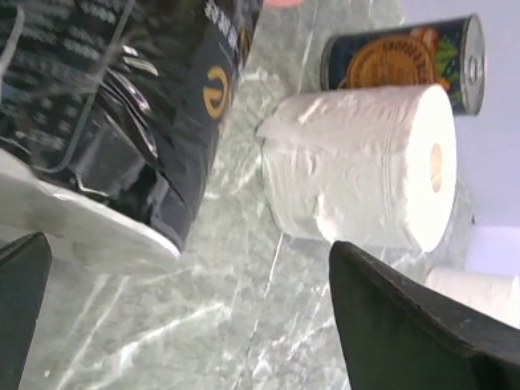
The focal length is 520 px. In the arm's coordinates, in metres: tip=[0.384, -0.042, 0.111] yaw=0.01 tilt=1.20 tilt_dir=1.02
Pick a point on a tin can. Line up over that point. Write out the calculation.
Tin can: at (442, 53)
Going straight down, the gripper lands at: (153, 248)
Error right in the picture: about 0.272 m
Error up in the picture: about 0.121 m
Picture right, in the arm's axes = (cos(yaw), sin(yaw)) = (cos(0.01), sin(0.01)) = (1.000, 0.010)
Picture up, in the arm's axes = (-sin(yaw), cos(yaw)) = (-0.010, 1.000)
Move = error right * picture right + error up * picture up = 0.272 * (1.000, 0.010) + 0.121 * (-0.010, 1.000) = (0.271, 0.124) m
Goal = tip + move = (0.384, -0.042) + (0.271, 0.124) = (0.655, 0.082) m
Length of the move = sqrt(0.271^2 + 0.124^2) = 0.298 m
Lined up before moving (within 0.02 m)? 0.298 >= 0.02, so no
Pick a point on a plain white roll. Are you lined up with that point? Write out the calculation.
Plain white roll: at (360, 162)
Going straight down, the gripper lands at: (153, 248)
Error right in the picture: about 0.190 m
Error up in the picture: about 0.039 m
Picture right, in the arm's axes = (cos(yaw), sin(yaw)) = (cos(0.01), sin(0.01)) = (1.000, 0.010)
Picture up, in the arm's axes = (-sin(yaw), cos(yaw)) = (-0.010, 1.000)
Move = error right * picture right + error up * picture up = 0.190 * (1.000, 0.010) + 0.039 * (-0.010, 1.000) = (0.190, 0.041) m
Goal = tip + move = (0.384, -0.042) + (0.190, 0.041) = (0.574, -0.001) m
Length of the move = sqrt(0.190^2 + 0.041^2) = 0.194 m
Lined up (within 0.02 m)? 0.194 >= 0.02, so no
